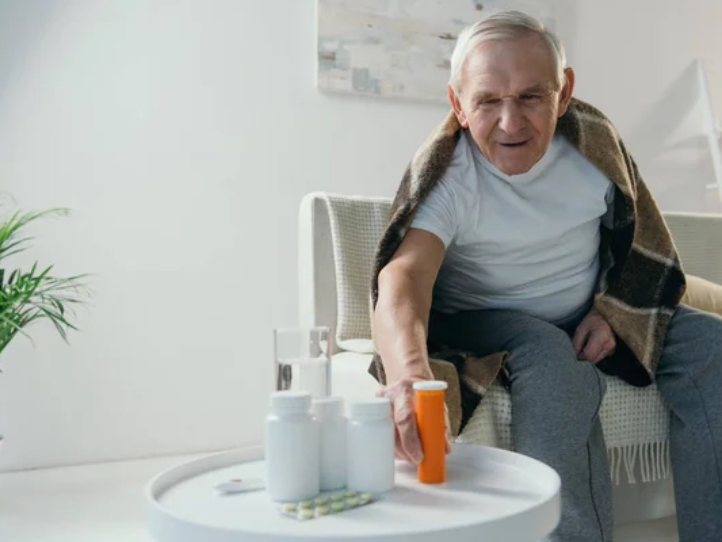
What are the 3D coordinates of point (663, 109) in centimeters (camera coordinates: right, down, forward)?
(124, -67, 314)

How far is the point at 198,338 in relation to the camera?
2371 mm

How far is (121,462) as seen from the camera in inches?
88.4

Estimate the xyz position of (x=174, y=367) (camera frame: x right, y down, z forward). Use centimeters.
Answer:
(-57, 29, 233)

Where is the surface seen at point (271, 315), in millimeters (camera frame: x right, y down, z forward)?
(-286, 141, 2460)

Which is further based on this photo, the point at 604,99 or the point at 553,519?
the point at 604,99

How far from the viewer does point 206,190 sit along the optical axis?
2383 mm

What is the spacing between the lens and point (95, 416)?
2238mm

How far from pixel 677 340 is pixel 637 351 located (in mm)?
78

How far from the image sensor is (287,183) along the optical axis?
249 centimetres

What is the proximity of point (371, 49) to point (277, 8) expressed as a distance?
0.34 m

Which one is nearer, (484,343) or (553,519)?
(553,519)

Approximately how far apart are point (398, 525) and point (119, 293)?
5.95 feet

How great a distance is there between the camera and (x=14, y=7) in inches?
85.3

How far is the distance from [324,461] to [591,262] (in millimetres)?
761

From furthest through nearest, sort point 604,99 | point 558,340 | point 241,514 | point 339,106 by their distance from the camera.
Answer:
1. point 604,99
2. point 339,106
3. point 558,340
4. point 241,514

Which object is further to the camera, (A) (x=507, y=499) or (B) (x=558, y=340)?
(B) (x=558, y=340)

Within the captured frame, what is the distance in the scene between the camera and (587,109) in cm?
135

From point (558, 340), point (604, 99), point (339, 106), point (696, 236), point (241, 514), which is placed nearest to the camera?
point (241, 514)

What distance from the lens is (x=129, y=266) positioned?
2291 millimetres

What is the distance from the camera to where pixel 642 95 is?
310 centimetres

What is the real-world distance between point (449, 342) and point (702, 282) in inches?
34.4

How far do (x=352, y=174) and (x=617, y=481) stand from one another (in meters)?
1.52
